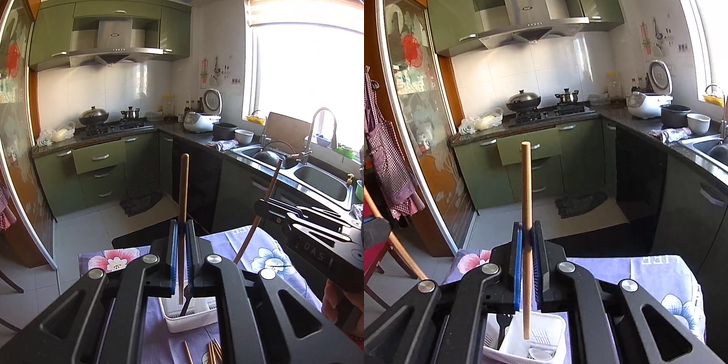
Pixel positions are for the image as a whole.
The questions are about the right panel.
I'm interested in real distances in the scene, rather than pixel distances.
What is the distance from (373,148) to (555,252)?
1250mm

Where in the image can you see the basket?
[552, 363]

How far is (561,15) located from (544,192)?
184.1cm

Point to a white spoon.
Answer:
(538,354)

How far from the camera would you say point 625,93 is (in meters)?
1.876

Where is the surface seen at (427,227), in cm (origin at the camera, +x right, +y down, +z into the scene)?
(-85.3, 33.1, 126.1)

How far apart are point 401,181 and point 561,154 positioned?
121.9 cm

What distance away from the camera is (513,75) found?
1.834m

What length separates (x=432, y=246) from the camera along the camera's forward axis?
136.9 centimetres

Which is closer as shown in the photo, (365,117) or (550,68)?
(365,117)

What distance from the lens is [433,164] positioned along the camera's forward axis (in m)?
1.244

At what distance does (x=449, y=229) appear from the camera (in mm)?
1289

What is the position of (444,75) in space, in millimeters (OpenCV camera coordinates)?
(-925, -1004, 1529)

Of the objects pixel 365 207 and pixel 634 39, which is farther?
pixel 634 39

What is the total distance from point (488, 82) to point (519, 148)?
90.5 cm

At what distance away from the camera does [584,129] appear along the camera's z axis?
158.9 cm

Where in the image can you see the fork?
(504, 325)

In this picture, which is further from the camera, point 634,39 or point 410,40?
point 634,39

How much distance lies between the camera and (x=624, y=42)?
5.061 feet

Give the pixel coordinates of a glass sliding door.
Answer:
(417,134)

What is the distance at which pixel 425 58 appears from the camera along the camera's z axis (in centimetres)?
119.2
